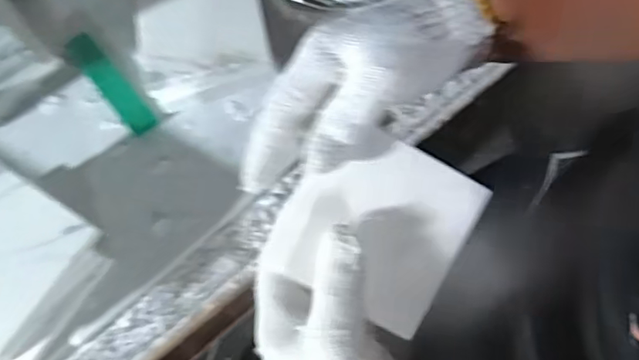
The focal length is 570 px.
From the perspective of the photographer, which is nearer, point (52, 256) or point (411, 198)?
point (411, 198)

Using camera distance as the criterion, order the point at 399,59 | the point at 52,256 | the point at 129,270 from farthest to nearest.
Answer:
the point at 129,270 > the point at 52,256 > the point at 399,59

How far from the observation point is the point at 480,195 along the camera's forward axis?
33.4cm

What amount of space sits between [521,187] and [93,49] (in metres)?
0.413

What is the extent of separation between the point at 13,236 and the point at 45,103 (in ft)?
0.488

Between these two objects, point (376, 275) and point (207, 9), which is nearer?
point (376, 275)

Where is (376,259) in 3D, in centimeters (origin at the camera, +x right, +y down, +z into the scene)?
(3.4, 4.7, 33.5)

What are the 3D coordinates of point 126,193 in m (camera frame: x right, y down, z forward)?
(-0.155, 0.011, 0.458)

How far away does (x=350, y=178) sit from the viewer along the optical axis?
330 mm

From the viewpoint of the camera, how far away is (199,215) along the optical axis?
45.2 centimetres

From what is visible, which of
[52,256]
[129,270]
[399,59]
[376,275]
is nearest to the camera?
[399,59]

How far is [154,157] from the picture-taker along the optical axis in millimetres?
466

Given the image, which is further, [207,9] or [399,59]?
[207,9]

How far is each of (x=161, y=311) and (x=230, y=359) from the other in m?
0.801

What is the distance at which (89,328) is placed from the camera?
0.426m

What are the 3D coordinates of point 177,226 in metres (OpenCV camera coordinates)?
(-0.112, 0.037, 0.447)

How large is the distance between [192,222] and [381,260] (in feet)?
0.584

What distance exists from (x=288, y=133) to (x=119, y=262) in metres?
0.199

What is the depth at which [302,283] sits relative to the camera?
0.332 m

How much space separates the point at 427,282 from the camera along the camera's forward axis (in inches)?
13.21

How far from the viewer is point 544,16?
33.6cm

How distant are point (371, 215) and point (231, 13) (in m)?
0.228

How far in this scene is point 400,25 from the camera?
31.0cm
